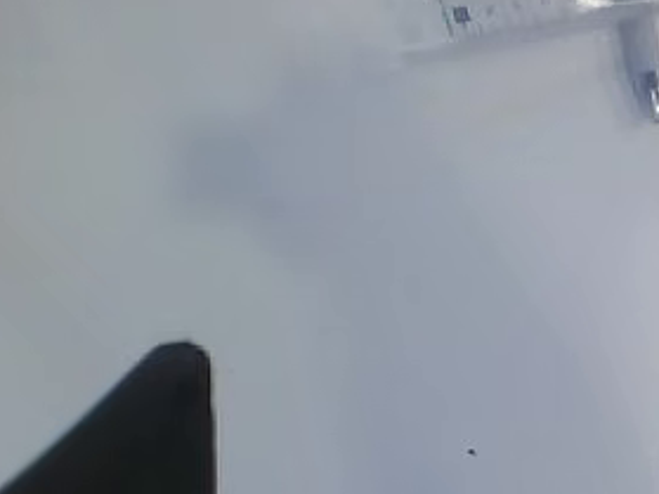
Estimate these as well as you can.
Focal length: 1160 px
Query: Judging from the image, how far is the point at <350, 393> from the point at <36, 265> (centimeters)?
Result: Roughly 9.4 centimeters.
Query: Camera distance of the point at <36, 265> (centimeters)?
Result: Roughly 33.1 centimeters.
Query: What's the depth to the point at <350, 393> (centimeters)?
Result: Roughly 33.3 centimeters.
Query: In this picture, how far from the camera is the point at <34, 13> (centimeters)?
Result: Roughly 35.1 centimeters.
